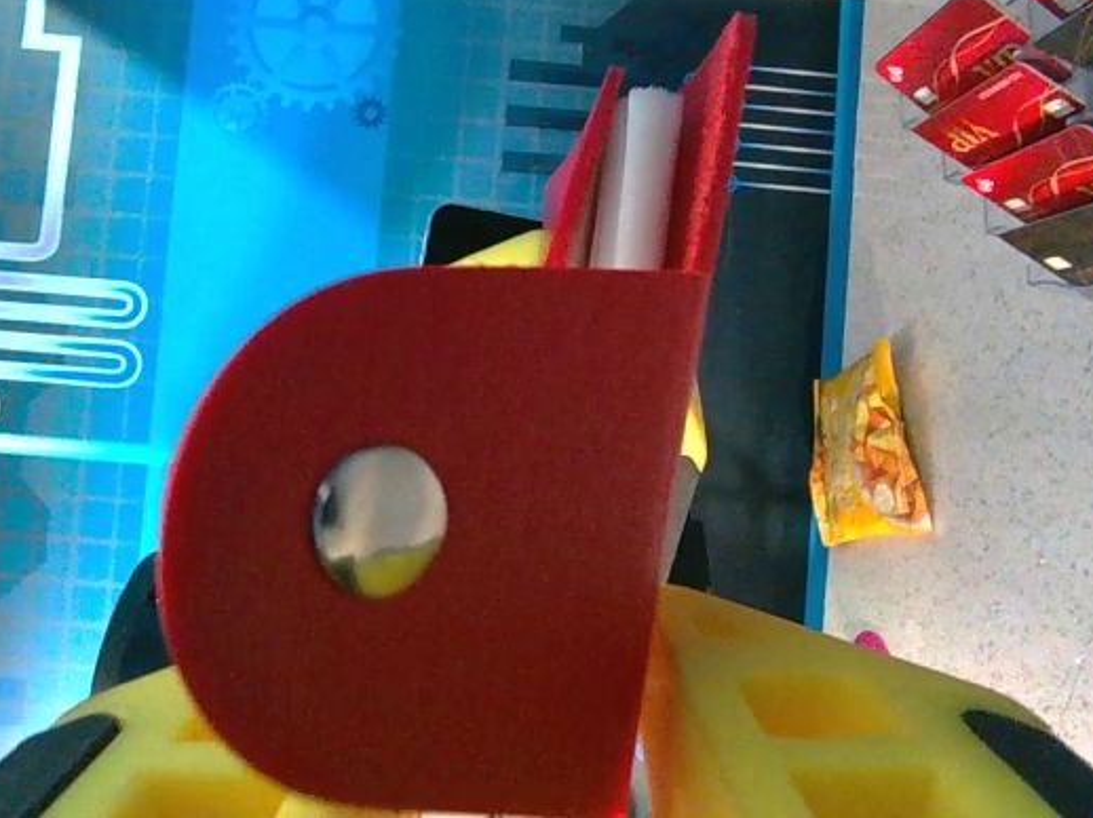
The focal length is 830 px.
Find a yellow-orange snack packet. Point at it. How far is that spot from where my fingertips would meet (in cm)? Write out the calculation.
Where the fingertips would meet: at (532, 627), depth ≈ 9.3 cm
Yellow-orange snack packet: at (870, 445), depth ≈ 56.8 cm
Ahead = object depth - fingertip depth = 56.8 - 9.3 = 47.5 cm
Right of the fingertips ≈ 24.0 cm
Down from the fingertips ≈ 5.2 cm
Straight-line distance = √(ahead² + right² + down²) = √(47.5² + 24.0² + 5.2²) = 53.5 cm
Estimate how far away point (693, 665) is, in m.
0.070
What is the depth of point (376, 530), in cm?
6.3
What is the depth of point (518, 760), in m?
0.065
